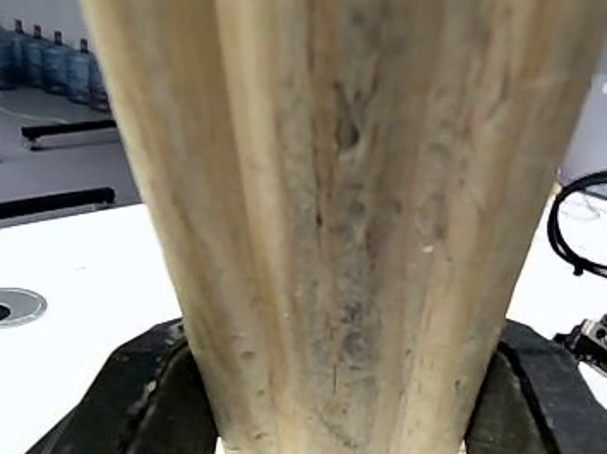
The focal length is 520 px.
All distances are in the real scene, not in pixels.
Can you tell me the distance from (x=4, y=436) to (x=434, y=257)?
1.040 feet

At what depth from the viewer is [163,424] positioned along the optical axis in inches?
2.61

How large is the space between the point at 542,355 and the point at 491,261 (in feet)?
0.071

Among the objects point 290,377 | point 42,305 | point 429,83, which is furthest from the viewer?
point 42,305

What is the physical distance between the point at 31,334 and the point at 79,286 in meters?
0.069

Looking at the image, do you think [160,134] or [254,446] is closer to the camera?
[160,134]

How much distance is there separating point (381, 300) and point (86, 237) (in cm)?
51.0

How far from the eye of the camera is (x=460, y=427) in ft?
0.247

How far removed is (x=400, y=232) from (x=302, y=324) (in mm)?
17

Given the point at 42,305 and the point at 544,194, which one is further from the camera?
the point at 42,305

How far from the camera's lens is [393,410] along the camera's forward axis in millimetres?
70

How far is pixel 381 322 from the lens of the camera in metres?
0.061

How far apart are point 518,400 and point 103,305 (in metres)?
0.405

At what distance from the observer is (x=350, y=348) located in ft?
0.208

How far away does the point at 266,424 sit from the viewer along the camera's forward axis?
0.076m

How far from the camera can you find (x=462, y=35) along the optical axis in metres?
0.044

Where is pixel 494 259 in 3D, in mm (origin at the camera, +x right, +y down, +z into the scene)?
(21, 4, 56)

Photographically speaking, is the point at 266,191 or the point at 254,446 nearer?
the point at 266,191

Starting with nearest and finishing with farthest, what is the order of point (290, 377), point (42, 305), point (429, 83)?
point (429, 83)
point (290, 377)
point (42, 305)

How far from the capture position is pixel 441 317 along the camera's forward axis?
60 millimetres

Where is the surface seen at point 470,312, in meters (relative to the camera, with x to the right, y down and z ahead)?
(0.020, 0.010, 0.060)

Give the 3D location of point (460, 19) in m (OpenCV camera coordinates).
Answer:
(0.013, -0.017, 0.043)

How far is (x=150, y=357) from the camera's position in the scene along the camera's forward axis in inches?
2.86
